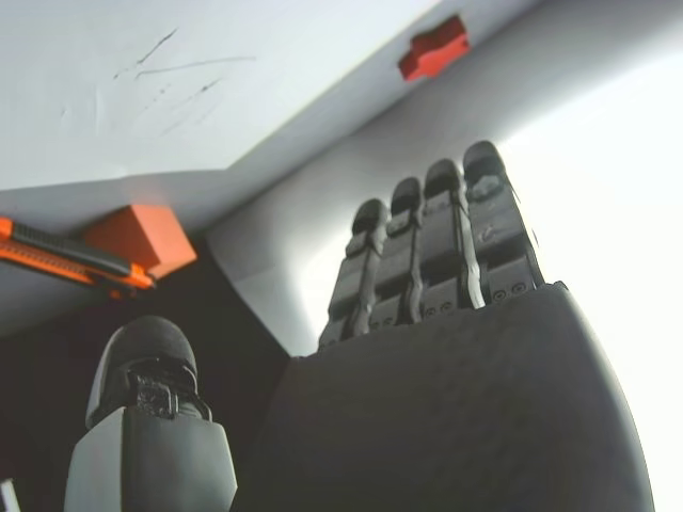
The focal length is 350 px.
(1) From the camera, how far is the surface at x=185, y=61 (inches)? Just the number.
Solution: 6.6
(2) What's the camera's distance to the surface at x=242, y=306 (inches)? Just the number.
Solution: 23.4
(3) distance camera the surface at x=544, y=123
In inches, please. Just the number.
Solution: 13.5
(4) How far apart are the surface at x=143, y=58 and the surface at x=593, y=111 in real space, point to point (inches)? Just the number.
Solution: 14.1
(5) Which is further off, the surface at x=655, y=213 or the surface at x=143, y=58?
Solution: surface at x=655, y=213
